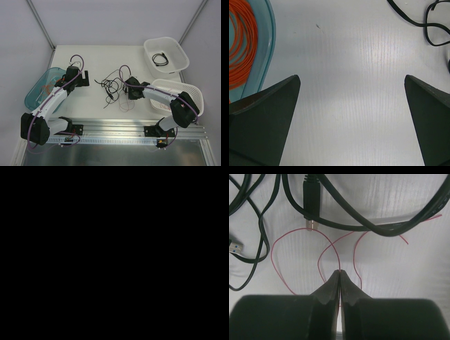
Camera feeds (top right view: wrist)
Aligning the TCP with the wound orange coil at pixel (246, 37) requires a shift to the left.
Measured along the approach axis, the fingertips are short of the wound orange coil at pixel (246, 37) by 0.092 metres.
